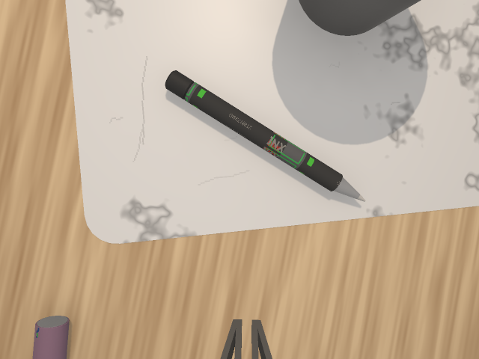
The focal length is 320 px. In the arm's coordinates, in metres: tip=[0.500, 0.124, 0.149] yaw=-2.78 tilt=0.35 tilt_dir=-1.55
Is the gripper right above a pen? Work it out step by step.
Pen: pixel (259, 134)
Going straight down, the gripper lands at: (232, 272)
Offset right in the image ≈ 0.011 m
Offset up in the image ≈ 0.073 m
Image right, in the arm's axes = (cos(yaw), sin(yaw)) = (cos(-2.78), sin(-2.78)) = (-0.935, -0.354)
Image up, in the arm's axes = (-sin(yaw), cos(yaw)) = (0.354, -0.935)
Move = offset right × image right + offset up × image up = 0.011 × (-0.935, -0.354) + 0.073 × (0.354, -0.935) = (0.016, -0.072) m
Target = tip + move = (0.500, 0.124) + (0.016, -0.072) = (0.516, 0.052) m
Length of the move = √(0.016² + (-0.072)²) = 0.074 m
Lined up (within 0.02 m)? 0.074 ≥ 0.02, so no
